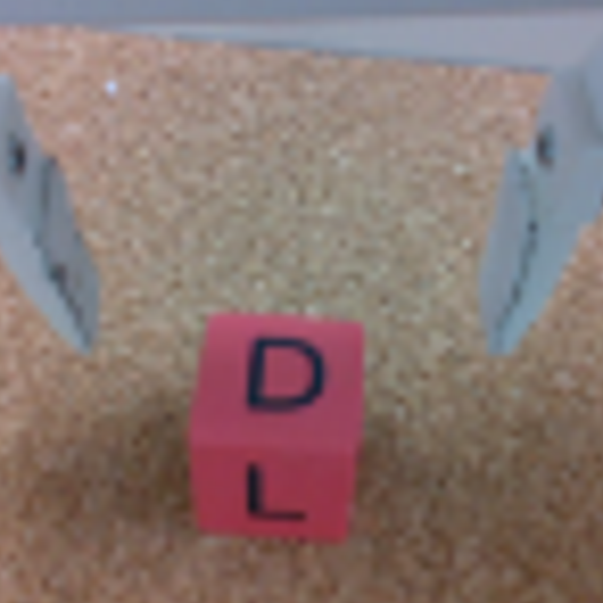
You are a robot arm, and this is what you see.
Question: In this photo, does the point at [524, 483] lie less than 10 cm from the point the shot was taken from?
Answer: no

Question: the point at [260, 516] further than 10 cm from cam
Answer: yes

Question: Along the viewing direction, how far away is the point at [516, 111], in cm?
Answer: roughly 30.2 cm

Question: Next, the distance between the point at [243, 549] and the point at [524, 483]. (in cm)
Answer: roughly 6.7 cm

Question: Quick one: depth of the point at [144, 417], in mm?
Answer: roughly 213 mm

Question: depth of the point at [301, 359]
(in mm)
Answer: roughly 178 mm

